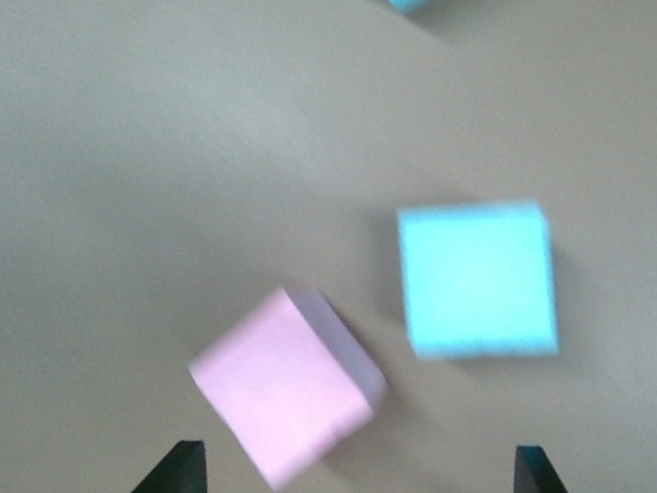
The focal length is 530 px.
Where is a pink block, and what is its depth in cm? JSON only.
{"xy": [286, 385], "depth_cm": 23.6}
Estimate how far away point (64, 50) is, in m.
0.31
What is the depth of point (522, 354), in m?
0.28
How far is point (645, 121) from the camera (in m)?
0.28
